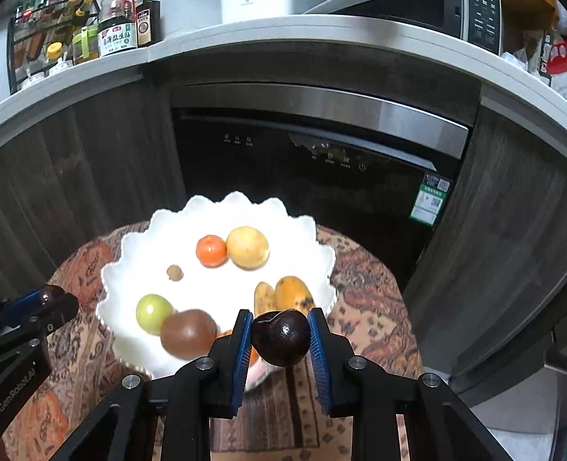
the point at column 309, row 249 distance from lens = 31.7 centimeters
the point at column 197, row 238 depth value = 36.4 centimeters
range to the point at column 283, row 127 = 41.2 centimeters
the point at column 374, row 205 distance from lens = 41.1 centimeters
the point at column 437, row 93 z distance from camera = 25.4 centimeters
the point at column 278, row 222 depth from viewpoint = 35.6 centimeters
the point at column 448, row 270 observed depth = 39.5 centimeters
